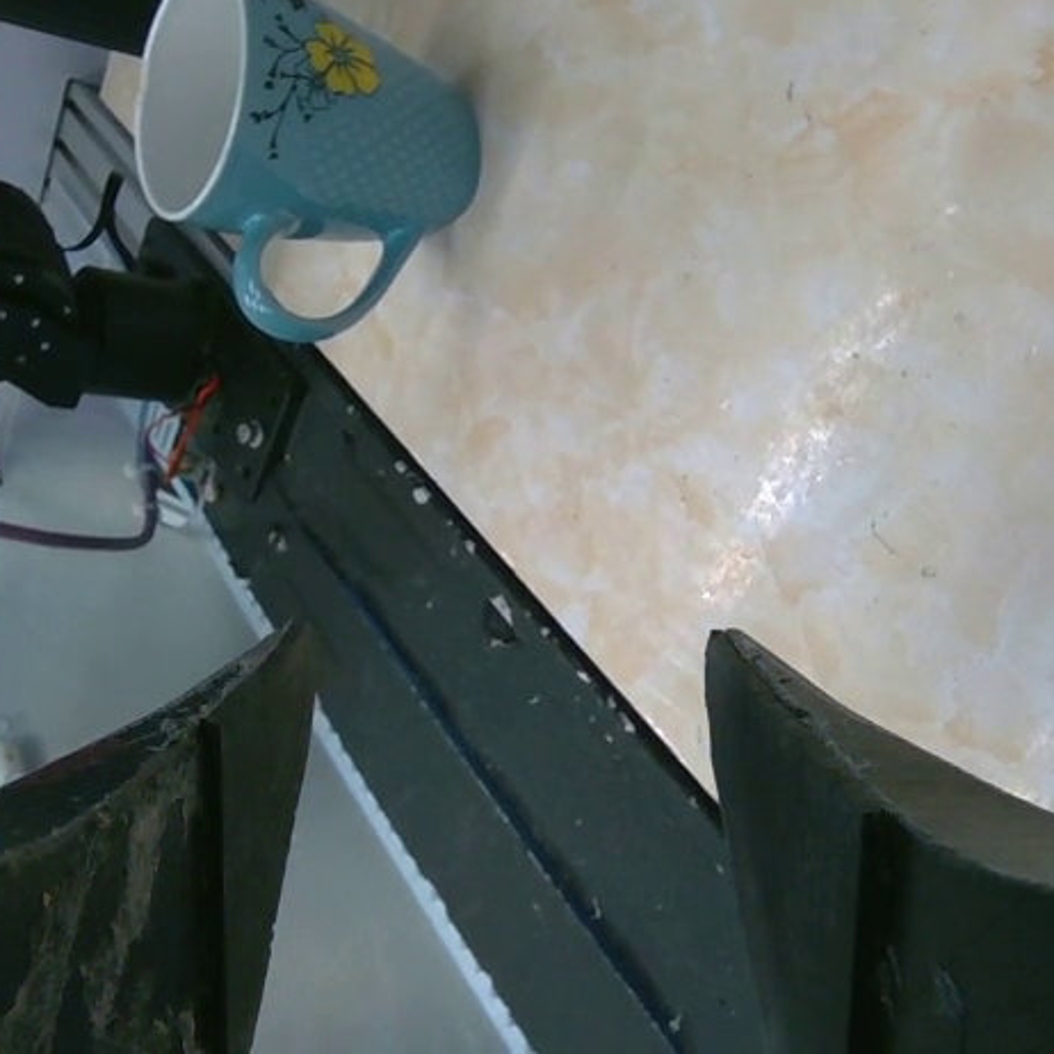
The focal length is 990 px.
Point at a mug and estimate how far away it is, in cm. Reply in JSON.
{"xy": [309, 140], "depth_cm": 30.9}
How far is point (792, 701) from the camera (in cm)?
11.2
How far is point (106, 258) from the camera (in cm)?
62.4
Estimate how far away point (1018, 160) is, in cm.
23.1
